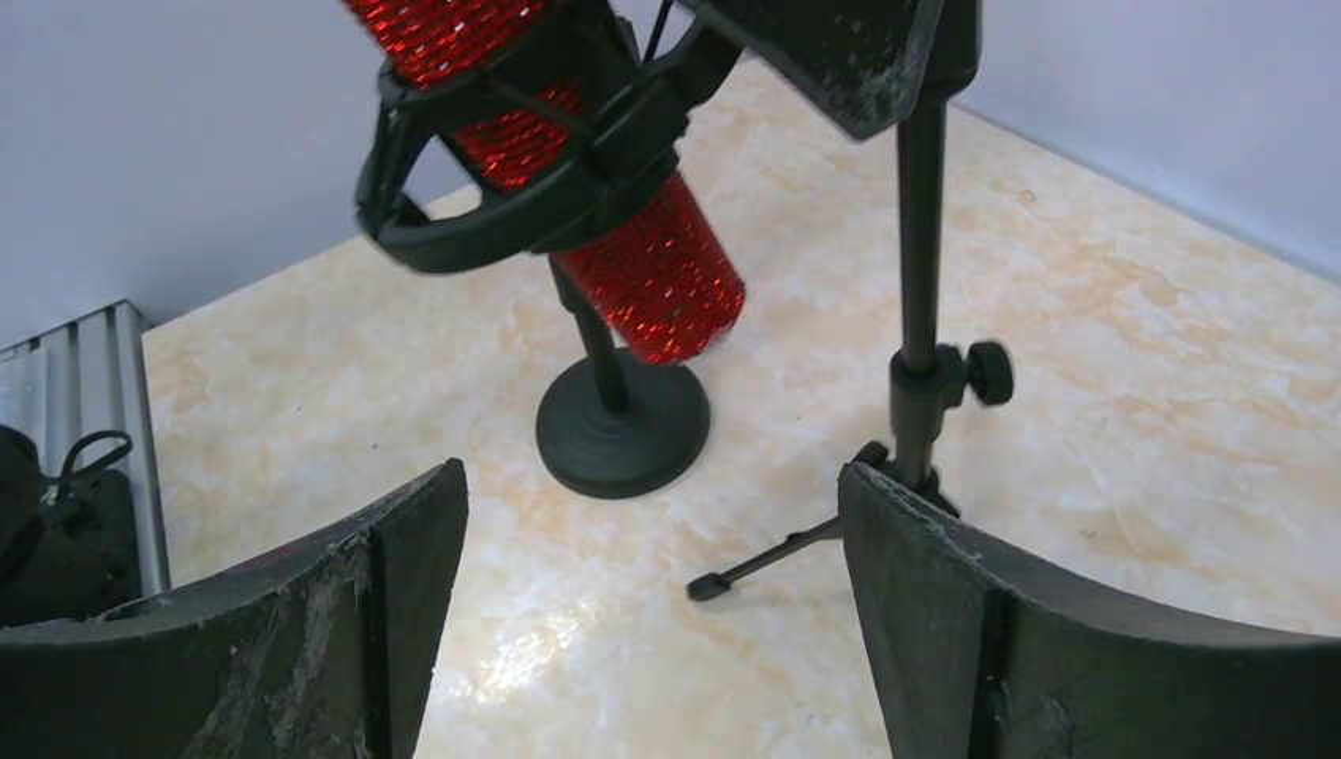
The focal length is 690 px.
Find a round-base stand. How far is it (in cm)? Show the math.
Location: (619, 430)
Edge pixels: (542, 403), (701, 450)
Apparent span = √((701 - 542)² + (450 - 403)²) = 166 px
Actual span ≈ 10.7 cm
Distance = focal length · actual span / apparent span = 690 · 10.7 / 166 = 44.5 cm
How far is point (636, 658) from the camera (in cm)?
34.2
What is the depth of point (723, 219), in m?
0.559
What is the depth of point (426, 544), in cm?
12.2
